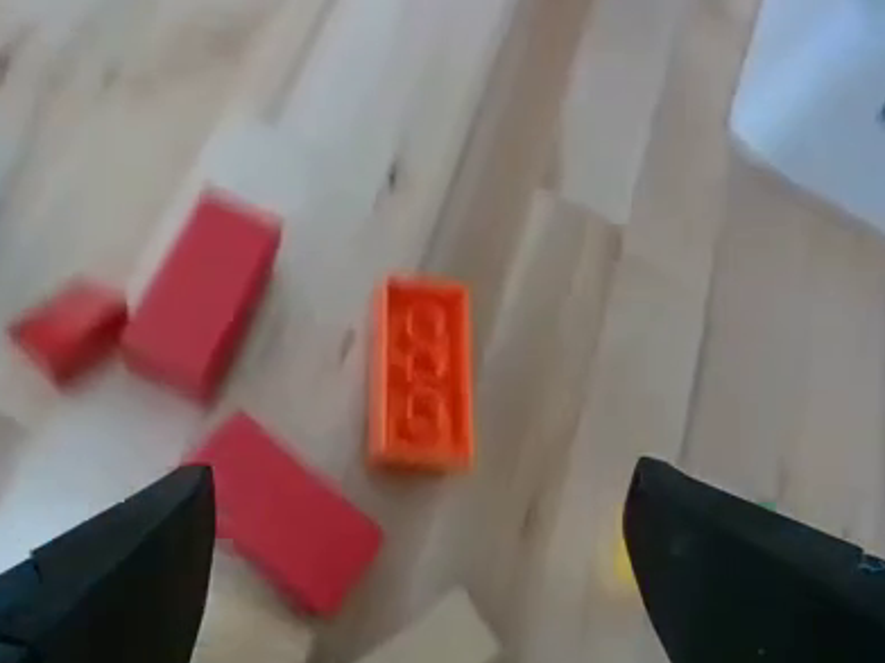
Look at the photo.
For alignment with the orange block, the direction of travel is right.
The z-distance from the camera to the orange block is 0.26m.
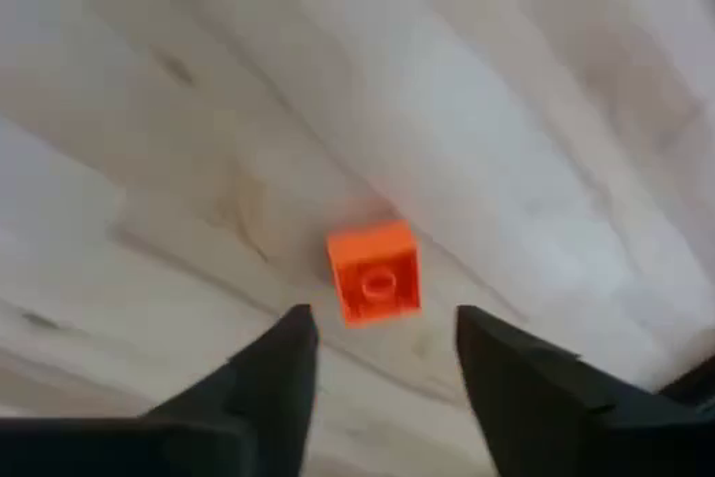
The z-distance from the camera to the small orange block is 0.17m.
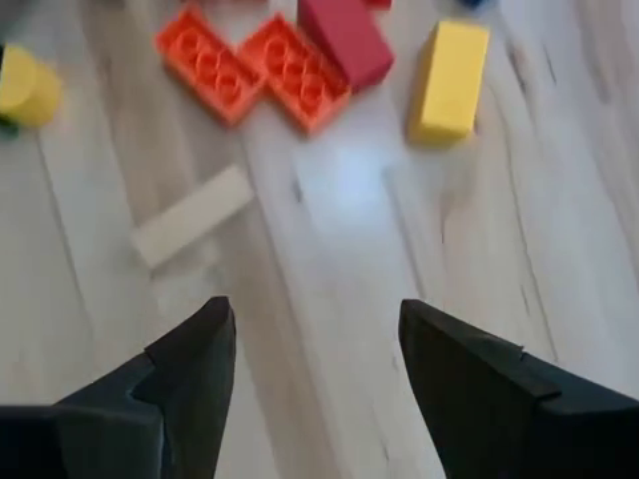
The z-distance from the camera to the tan block at pixel 191,216 is 0.25m.
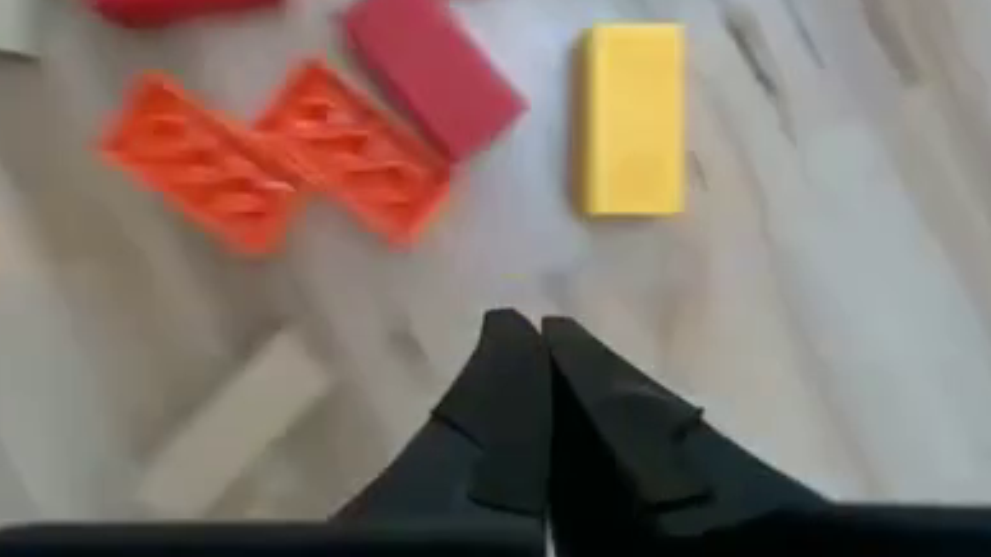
The z-distance from the camera to the yellow block is 0.26m.
